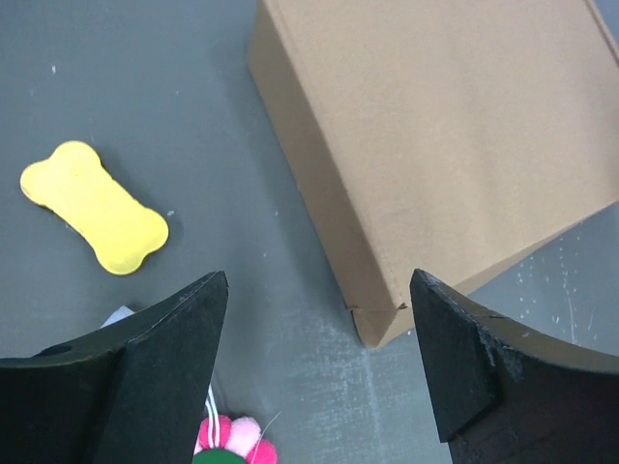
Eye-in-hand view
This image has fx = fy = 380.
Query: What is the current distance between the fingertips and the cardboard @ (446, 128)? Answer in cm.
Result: That's about 12.9 centimeters.
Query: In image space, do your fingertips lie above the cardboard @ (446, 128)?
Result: No.
